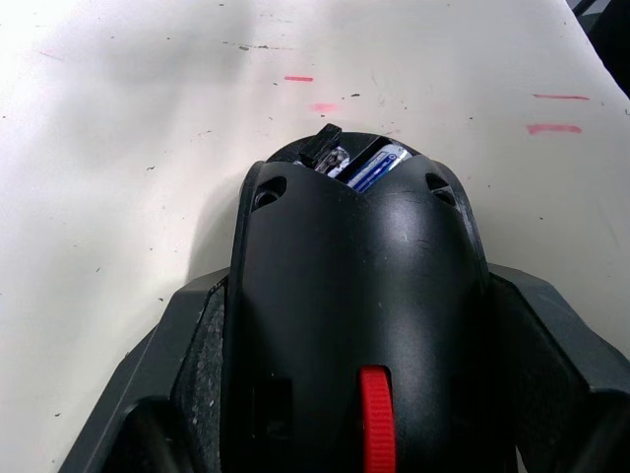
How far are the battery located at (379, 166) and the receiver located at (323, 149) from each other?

about 0.7 inches

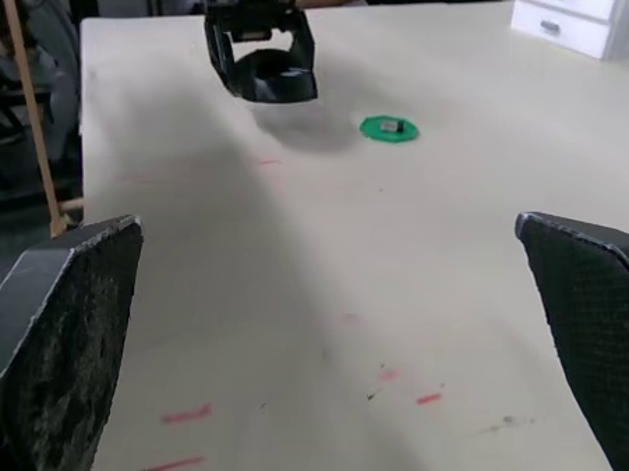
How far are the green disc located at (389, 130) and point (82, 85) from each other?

about 12.3 inches

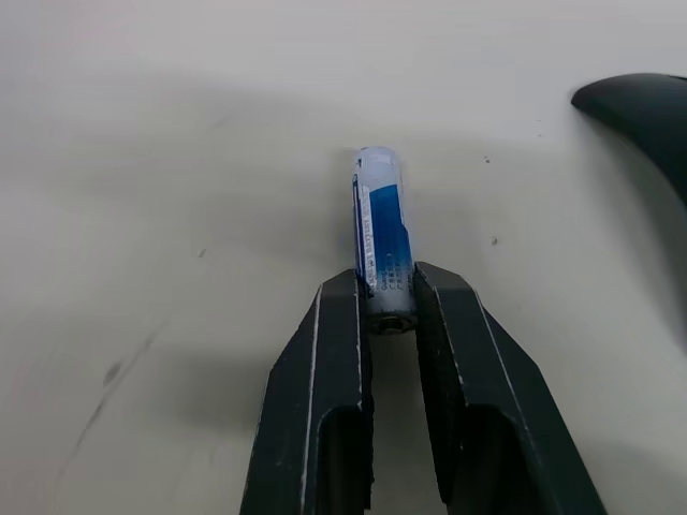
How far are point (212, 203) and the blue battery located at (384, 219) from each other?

about 2.0 inches

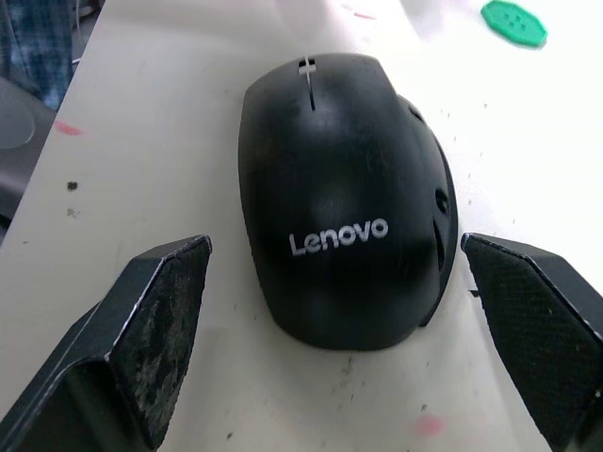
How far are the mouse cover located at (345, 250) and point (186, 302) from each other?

about 1.6 inches

